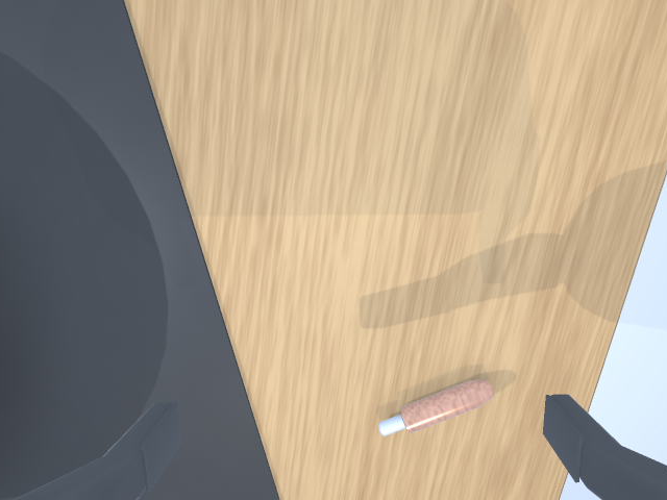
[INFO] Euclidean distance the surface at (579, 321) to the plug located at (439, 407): 6.4 cm
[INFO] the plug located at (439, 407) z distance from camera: 16.2 cm
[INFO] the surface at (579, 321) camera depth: 16.0 cm
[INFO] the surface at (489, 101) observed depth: 14.4 cm
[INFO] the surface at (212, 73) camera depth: 14.8 cm
